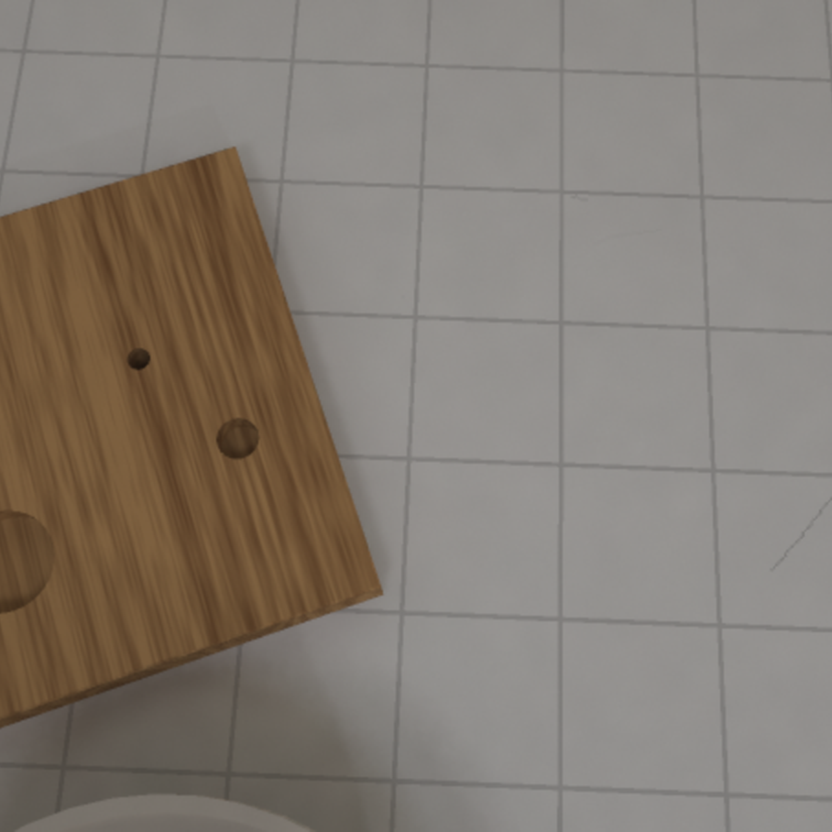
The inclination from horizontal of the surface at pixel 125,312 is 0 deg.
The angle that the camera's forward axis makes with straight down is 16 deg.
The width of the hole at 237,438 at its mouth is 0.01 m.
